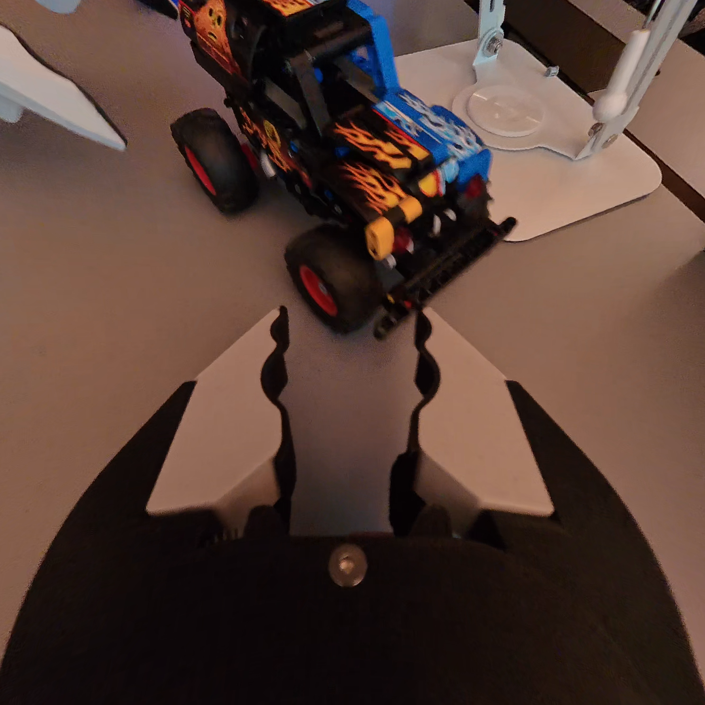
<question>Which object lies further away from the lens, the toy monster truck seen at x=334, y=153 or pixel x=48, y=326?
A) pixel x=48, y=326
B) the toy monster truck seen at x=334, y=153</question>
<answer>A)</answer>
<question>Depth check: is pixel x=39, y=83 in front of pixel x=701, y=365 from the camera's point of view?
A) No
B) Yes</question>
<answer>B)</answer>
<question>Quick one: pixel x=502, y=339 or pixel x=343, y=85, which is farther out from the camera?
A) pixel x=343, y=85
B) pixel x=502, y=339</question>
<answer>B)</answer>
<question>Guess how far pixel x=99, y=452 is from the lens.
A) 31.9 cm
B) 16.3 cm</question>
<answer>B)</answer>
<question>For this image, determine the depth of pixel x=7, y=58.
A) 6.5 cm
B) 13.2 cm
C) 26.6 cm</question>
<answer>B)</answer>
